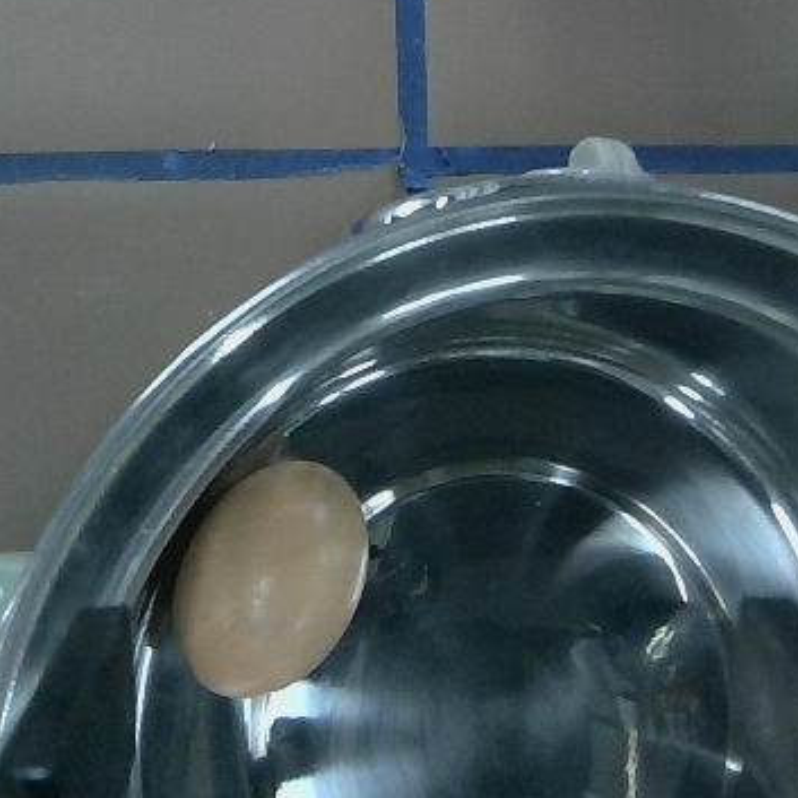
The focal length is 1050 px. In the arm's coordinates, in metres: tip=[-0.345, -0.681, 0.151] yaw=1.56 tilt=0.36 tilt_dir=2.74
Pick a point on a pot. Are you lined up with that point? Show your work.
Pot: pixel (706, 487)
Where the gripper would land: (353, 586)
Offset right in the image ≈ 0.097 m
Offset up in the image ≈ 0.021 m
Image right, in the arm's axes = (cos(yaw), sin(yaw)) = (cos(1.56), sin(1.56)) = (0.011, 1.000)
Image up, in the arm's axes = (-sin(yaw), cos(yaw)) = (-1.000, 0.011)
Move = offset right · image right + offset up · image up = 0.097 · (0.011, 1.000) + 0.021 · (-1.000, 0.011) = (-0.020, 0.097) m
New position = tip + move = (-0.345, -0.681) + (-0.020, 0.097) = (-0.365, -0.584) m
Distance to move = √((-0.020)² + 0.097²) = 0.099 m
Lined up (within 0.02 m)? 0.099 ≥ 0.02, so no
